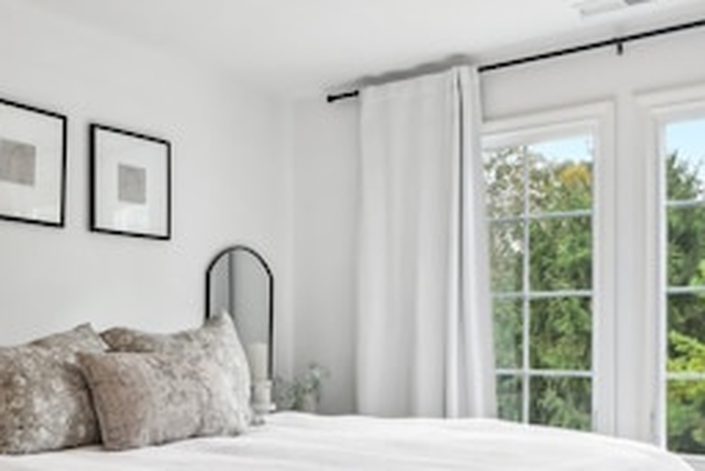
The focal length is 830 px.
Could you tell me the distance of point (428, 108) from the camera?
4348 mm

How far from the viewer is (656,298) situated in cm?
380

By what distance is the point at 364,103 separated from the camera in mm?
4519

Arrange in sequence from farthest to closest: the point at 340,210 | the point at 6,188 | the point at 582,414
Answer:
the point at 340,210 → the point at 582,414 → the point at 6,188

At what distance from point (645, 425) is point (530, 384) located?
55 centimetres

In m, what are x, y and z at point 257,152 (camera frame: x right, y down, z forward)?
(-0.54, -0.44, 4.66)

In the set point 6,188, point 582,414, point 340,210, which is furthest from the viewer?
point 340,210

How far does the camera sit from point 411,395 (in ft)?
13.8

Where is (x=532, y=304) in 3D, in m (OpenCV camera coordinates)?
(0.84, 0.35, 4.10)

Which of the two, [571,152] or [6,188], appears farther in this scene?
[571,152]

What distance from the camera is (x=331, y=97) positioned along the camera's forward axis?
187 inches

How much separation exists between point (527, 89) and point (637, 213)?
795 millimetres

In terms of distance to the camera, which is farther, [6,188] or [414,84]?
[414,84]

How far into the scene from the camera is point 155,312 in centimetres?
389

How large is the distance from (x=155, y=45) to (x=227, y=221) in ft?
3.14

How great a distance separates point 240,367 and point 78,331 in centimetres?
63

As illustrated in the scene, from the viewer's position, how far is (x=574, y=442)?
2.67m

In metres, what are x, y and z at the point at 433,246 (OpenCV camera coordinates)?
(0.38, 0.07, 4.21)

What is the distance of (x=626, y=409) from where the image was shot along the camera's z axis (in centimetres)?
376

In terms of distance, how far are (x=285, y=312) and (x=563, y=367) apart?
157 cm

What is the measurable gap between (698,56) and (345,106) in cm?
174

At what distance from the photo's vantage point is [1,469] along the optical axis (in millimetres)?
2068

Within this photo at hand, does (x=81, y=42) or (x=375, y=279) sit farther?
(x=375, y=279)
